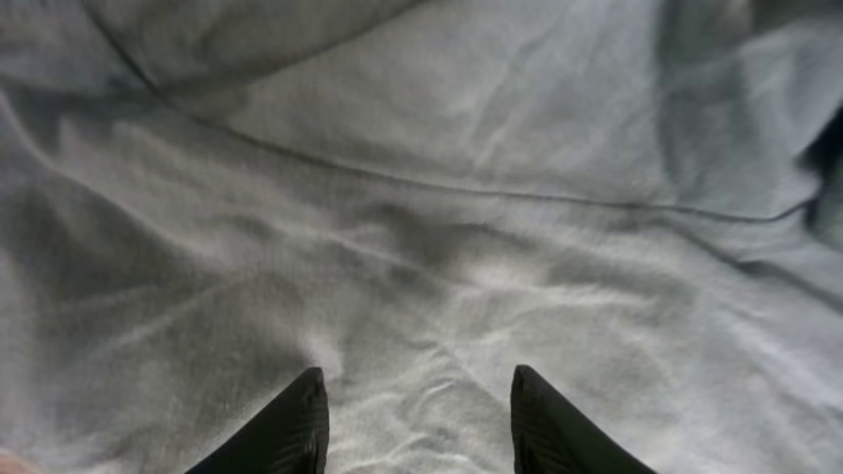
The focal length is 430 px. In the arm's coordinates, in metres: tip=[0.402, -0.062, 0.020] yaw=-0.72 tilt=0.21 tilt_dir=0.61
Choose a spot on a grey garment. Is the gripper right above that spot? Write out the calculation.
Grey garment: pixel (414, 195)
Spot straight below the gripper: (414, 328)
Gap right in the picture ≈ 0.000 m
Gap up in the picture ≈ 0.039 m
Picture right, in the arm's axes = (cos(yaw), sin(yaw)) = (cos(-0.72), sin(-0.72)) = (0.752, -0.659)
Picture up, in the arm's axes = (-sin(yaw), cos(yaw)) = (0.659, 0.752)
Move = gap right * picture right + gap up * picture up = 0.000 * (0.752, -0.659) + 0.039 * (0.659, 0.752) = (0.026, 0.029) m
New position = tip + move = (0.402, -0.062) + (0.026, 0.029) = (0.428, -0.033) m
Distance to move = sqrt(0.026^2 + 0.029^2) = 0.039 m
Lined up (within 0.02 m)? 0.039 >= 0.02, so no
